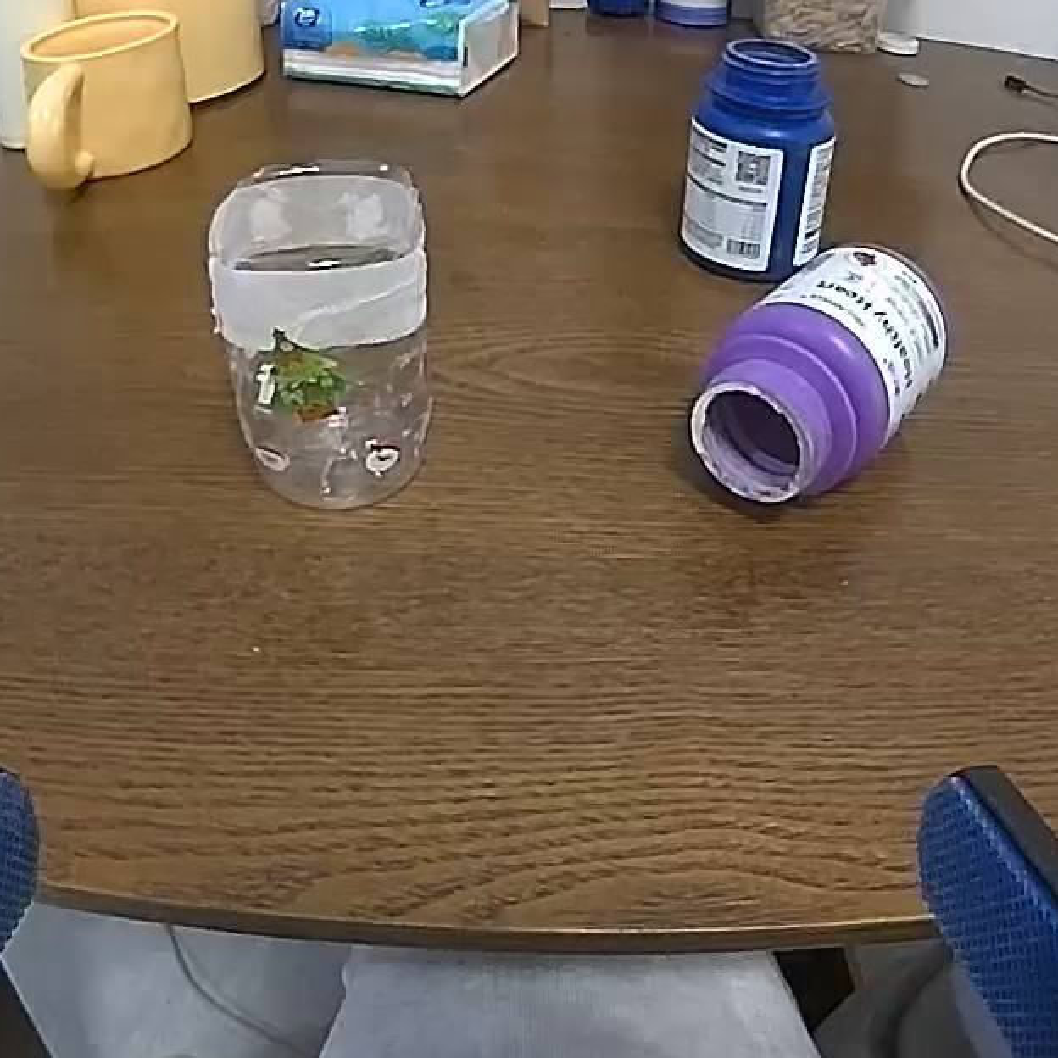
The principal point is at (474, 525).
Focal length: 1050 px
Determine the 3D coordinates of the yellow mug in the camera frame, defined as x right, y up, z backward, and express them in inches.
[-8.2, 8.5, -21.2]
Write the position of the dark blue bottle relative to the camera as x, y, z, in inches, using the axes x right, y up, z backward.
[4.6, 5.2, -16.4]
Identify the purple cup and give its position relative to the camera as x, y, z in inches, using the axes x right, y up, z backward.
[4.3, 1.2, -12.4]
